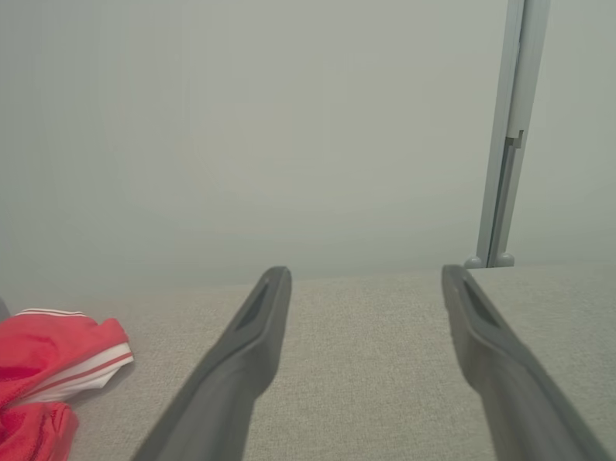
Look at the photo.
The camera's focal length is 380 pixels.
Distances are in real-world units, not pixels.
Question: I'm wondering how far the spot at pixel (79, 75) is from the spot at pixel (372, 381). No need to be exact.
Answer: Approx. 64 centimeters

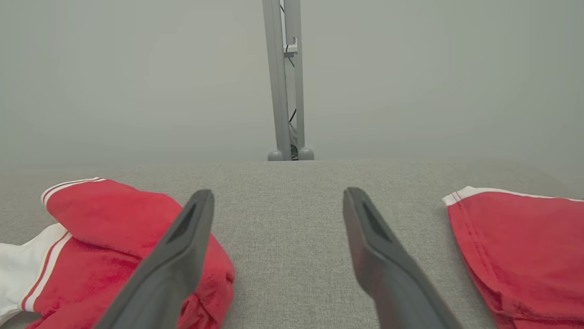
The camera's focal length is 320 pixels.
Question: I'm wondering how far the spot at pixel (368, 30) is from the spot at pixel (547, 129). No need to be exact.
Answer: Approx. 48 centimeters

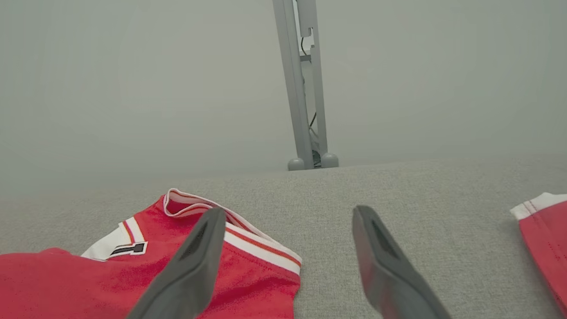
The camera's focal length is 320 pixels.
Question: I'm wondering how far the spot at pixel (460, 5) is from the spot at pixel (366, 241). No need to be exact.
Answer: Approx. 62 centimeters

